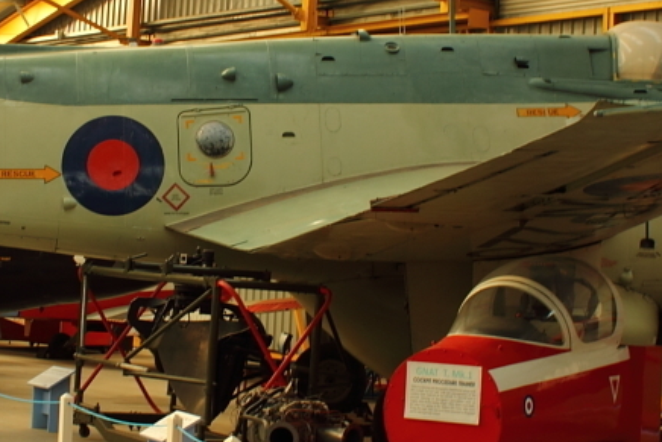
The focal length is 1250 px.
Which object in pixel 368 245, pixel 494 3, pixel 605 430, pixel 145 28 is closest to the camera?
pixel 605 430

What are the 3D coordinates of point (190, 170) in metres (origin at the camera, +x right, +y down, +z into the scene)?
(-1.25, -0.44, 11.01)

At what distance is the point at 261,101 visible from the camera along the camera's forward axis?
1108 cm

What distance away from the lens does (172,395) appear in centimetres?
1123

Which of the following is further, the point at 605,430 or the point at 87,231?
the point at 87,231

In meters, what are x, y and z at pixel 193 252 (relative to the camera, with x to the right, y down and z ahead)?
(-1.23, 0.28, 11.18)

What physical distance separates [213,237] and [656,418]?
3970mm

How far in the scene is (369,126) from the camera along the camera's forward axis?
36.3 feet

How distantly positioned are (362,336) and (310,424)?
2.85 meters

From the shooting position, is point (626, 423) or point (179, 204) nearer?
point (626, 423)

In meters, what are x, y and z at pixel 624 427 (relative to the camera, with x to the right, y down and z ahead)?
(1.90, 1.34, 8.33)

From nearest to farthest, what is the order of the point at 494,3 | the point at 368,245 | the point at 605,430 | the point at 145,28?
the point at 605,430 → the point at 368,245 → the point at 494,3 → the point at 145,28

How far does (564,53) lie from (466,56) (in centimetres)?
91

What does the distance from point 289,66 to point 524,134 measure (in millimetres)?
2162

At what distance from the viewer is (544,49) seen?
1140 centimetres

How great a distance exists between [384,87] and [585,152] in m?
3.90

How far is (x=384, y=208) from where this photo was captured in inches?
346

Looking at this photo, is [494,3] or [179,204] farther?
[494,3]

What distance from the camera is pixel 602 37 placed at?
11.7m

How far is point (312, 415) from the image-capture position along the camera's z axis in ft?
30.9

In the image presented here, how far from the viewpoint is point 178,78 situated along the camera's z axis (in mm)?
11125

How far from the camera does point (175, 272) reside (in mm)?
10458

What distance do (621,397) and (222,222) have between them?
4.00 meters
